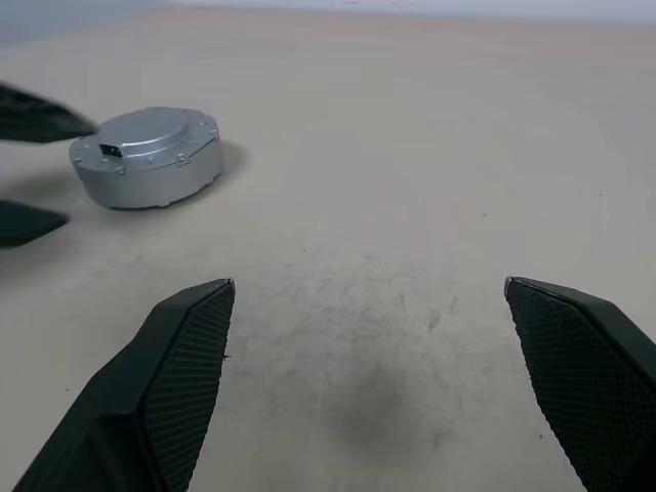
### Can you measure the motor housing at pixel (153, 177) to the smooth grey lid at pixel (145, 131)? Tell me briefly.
approx 0.031 m

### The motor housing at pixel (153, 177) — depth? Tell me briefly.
Estimated at 0.233 m.

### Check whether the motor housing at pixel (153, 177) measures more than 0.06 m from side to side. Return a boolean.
True

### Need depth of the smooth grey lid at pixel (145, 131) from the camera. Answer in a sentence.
It's roughly 0.241 m from the lens.

